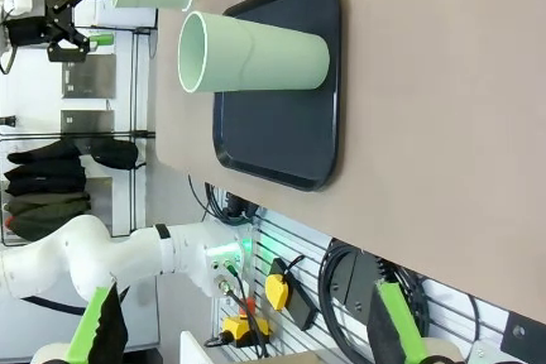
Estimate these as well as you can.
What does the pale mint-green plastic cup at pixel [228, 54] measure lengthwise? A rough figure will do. Probably 17 cm.
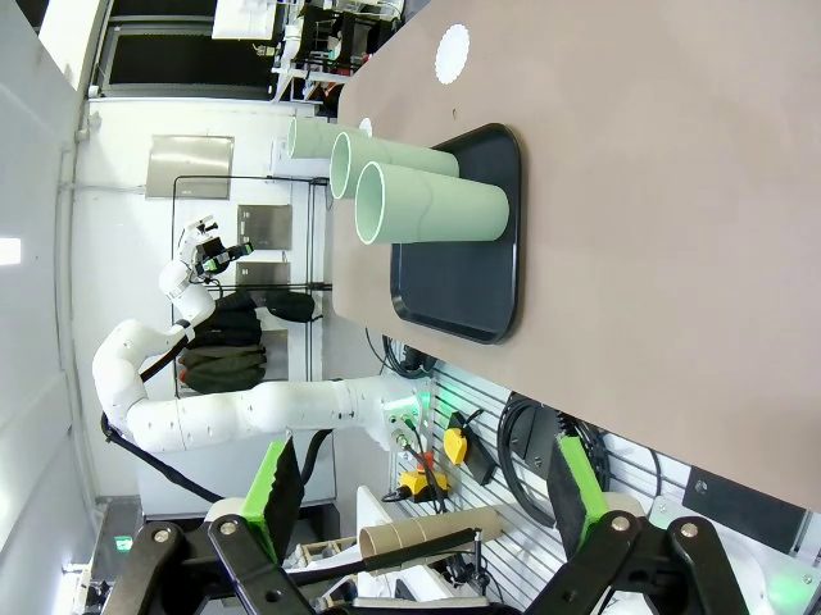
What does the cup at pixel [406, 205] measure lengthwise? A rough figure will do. Probably 17 cm.
